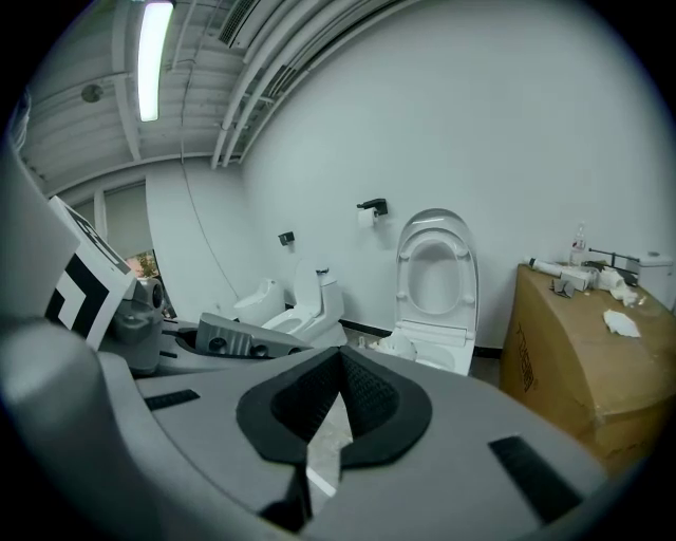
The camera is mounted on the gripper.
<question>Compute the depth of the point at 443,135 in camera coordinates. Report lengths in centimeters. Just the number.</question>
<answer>62.2</answer>
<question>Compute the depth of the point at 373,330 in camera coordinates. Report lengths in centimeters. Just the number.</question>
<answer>140.6</answer>
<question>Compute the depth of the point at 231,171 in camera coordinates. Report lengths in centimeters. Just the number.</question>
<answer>217.8</answer>
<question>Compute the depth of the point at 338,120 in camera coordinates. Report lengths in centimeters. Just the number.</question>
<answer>97.5</answer>
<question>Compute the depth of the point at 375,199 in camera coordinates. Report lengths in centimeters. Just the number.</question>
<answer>94.7</answer>
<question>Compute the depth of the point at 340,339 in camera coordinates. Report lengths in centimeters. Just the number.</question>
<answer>138.6</answer>
